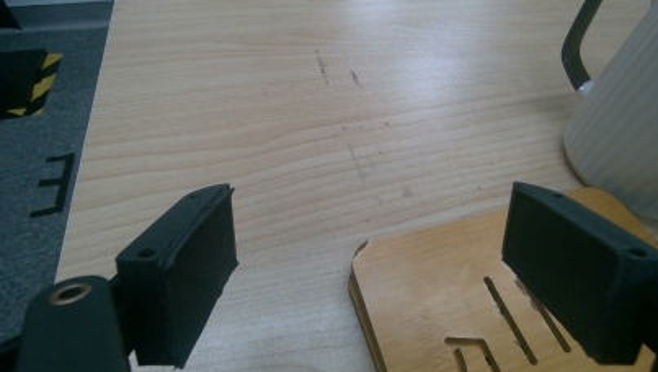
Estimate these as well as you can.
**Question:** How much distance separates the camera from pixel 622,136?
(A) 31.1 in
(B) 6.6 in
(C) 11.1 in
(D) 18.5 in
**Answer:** (B) 6.6 in

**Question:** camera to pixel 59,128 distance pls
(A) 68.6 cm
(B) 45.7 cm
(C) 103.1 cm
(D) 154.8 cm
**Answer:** (C) 103.1 cm

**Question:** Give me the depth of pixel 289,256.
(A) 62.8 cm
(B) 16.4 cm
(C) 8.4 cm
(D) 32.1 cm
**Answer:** (B) 16.4 cm

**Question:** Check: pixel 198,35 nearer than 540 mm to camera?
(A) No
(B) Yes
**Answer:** (B) Yes

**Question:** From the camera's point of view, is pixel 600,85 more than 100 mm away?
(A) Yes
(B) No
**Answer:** (A) Yes

